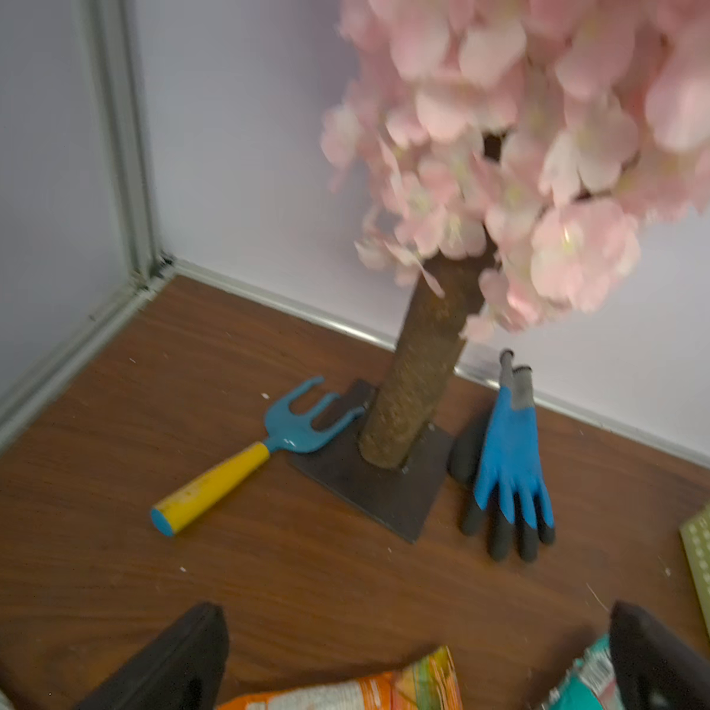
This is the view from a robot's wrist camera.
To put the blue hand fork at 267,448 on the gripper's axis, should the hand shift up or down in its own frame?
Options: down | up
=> down
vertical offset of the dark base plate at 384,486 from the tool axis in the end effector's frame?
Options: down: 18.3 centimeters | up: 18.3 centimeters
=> down: 18.3 centimeters
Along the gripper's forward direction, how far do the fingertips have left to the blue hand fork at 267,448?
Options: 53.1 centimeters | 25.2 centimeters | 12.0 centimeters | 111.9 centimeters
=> 25.2 centimeters
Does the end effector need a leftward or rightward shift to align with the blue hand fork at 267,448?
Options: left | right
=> left
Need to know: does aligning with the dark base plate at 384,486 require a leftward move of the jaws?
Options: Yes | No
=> Yes
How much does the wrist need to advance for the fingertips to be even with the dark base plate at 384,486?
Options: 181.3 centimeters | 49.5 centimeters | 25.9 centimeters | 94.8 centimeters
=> 25.9 centimeters
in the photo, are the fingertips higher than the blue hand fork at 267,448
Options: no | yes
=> no
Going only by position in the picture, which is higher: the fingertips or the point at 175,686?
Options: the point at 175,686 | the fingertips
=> the fingertips
